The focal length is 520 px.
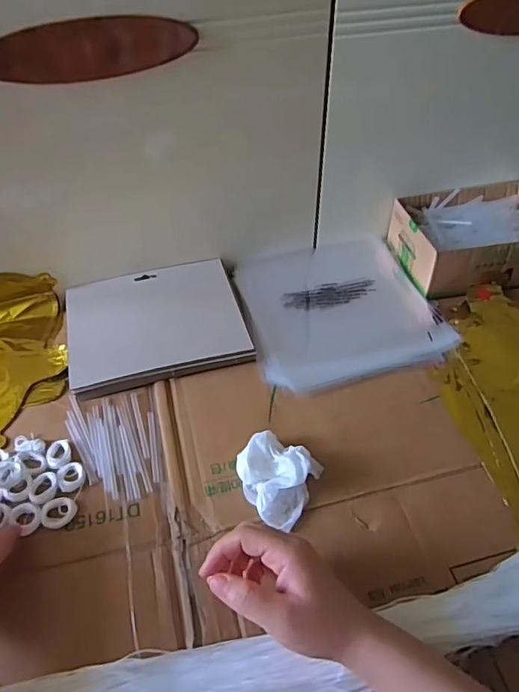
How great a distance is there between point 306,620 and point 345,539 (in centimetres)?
12.6

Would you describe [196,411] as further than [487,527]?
Yes

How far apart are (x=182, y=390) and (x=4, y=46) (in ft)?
1.141

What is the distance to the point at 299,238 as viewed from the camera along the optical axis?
27.89 inches

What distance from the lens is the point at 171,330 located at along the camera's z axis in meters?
0.598

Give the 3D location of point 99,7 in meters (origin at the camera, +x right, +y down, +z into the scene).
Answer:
(-0.327, -0.692, 1.057)

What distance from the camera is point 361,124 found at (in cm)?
66.4

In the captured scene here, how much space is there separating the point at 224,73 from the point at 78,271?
1.019 feet

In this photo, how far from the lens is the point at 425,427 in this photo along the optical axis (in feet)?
1.698

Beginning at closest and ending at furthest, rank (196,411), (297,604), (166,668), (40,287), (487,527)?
(297,604) < (166,668) < (487,527) < (196,411) < (40,287)

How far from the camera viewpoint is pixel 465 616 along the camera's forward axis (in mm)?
381

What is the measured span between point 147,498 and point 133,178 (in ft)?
1.361

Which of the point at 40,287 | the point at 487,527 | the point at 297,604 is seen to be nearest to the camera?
the point at 297,604

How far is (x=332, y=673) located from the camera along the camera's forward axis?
1.178 ft

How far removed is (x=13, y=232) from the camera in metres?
0.621

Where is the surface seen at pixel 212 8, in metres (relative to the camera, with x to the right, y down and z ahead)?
(-0.097, -0.698, 1.070)

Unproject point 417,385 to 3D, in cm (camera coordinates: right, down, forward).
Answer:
(16.8, 4.3, 55.0)

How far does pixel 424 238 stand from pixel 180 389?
1.095 feet

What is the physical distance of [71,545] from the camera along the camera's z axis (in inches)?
17.19

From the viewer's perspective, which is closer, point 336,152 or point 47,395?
point 47,395

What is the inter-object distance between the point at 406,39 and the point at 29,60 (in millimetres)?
439

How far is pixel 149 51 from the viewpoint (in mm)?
486

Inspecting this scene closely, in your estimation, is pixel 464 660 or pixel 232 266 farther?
pixel 232 266
